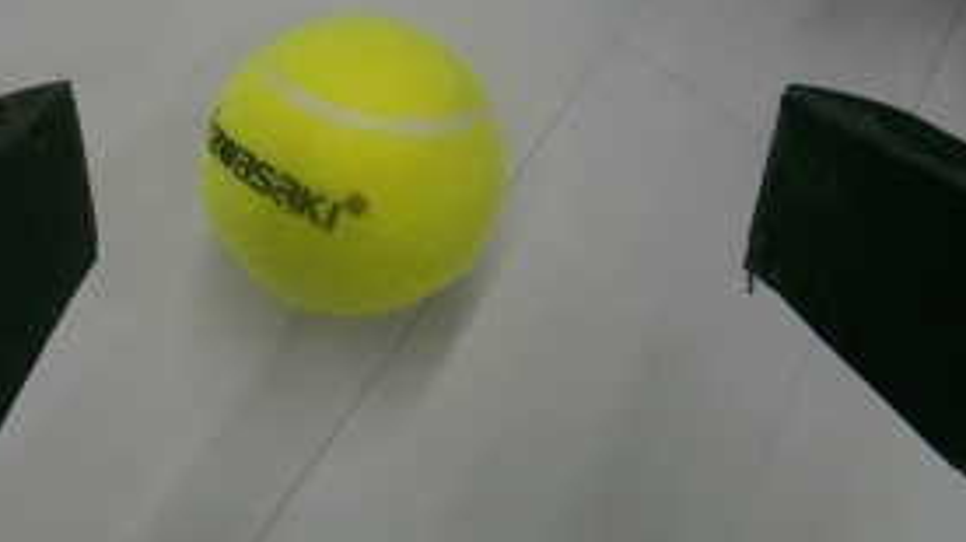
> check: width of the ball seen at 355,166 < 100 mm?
Yes.
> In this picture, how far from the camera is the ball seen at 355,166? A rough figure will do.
Close to 14 cm.
